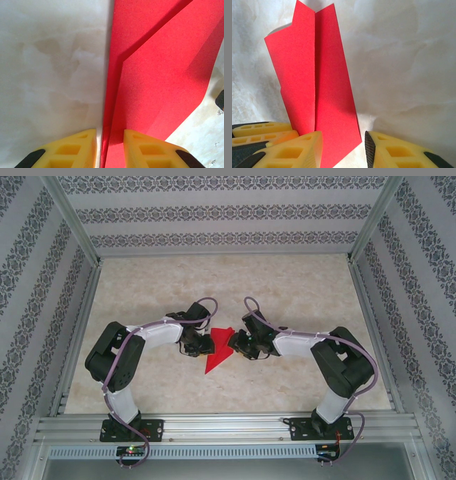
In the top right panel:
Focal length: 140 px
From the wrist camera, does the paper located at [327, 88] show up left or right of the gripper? Left.
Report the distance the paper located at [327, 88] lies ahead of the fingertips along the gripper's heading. 0.028 m.
